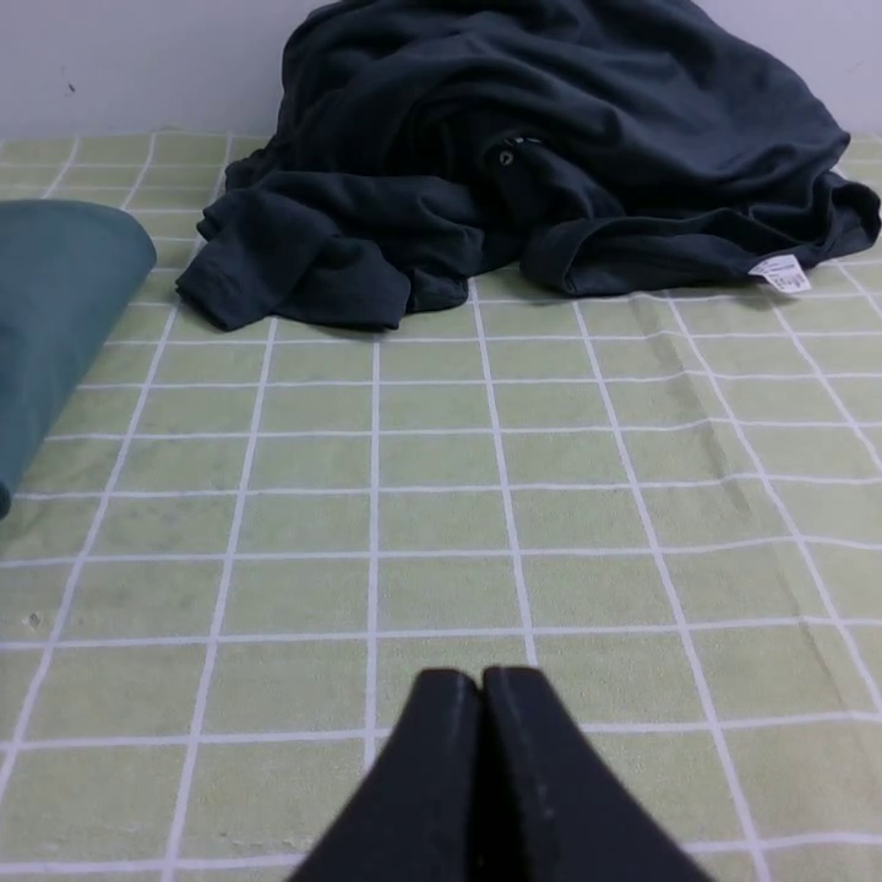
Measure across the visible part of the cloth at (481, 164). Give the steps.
Actual span: about 31.3 cm
Opposite edges: (233, 164), (833, 164)
Span in pixels = 833 - 233 = 600 px
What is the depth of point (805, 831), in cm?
26.6
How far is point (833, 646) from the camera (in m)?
0.317
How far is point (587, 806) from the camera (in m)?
0.086
